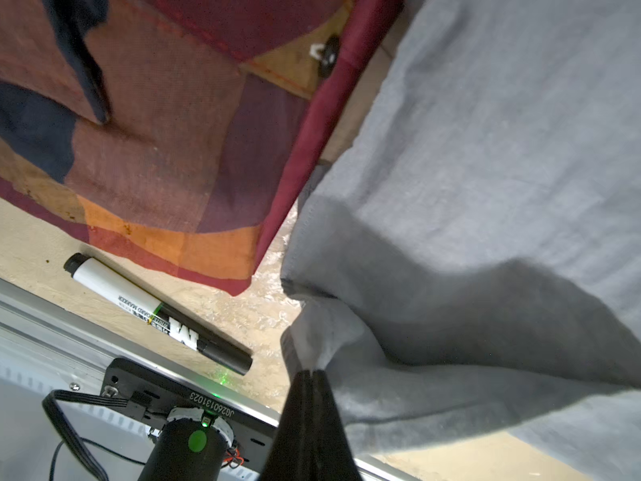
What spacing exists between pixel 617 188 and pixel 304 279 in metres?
0.149

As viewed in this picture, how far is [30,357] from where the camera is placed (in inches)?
9.83

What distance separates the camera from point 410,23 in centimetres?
9.8

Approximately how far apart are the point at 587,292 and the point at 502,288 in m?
0.038

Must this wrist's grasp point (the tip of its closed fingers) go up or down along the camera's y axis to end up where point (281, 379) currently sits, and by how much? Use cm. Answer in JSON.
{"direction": "down", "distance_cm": 6.3}

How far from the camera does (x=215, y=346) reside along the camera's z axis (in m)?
0.203

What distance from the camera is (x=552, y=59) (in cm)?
9.6

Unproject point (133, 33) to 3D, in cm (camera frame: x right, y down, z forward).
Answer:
(-5.0, -5.1, 6.7)

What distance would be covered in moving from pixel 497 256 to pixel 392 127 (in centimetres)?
8.3

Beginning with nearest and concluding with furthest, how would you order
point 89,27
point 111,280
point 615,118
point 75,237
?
point 89,27 < point 615,118 < point 75,237 < point 111,280

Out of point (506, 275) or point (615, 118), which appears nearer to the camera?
point (615, 118)

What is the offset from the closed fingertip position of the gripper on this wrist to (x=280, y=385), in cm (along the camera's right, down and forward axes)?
(-3.1, 6.9, 14.0)

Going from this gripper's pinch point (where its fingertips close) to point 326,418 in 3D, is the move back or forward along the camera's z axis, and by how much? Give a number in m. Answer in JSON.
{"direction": "back", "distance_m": 0.024}

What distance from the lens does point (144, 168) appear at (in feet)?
0.303

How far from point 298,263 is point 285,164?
0.064m

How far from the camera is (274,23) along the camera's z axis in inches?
2.71

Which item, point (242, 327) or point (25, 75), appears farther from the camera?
point (242, 327)

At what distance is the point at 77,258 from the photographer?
0.573 feet

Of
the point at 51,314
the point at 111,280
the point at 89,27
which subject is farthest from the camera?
the point at 51,314

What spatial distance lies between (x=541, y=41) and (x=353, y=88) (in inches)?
2.54

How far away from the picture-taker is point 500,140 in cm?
11.2

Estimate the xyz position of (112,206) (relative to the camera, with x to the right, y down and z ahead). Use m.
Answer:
(-0.085, -0.013, 0.105)

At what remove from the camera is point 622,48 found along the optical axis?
0.093 m

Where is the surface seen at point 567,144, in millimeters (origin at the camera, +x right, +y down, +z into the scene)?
(98, -35, 110)

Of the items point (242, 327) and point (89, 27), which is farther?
point (242, 327)

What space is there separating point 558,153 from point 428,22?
0.237ft

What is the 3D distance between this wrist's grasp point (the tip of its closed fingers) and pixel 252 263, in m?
0.066
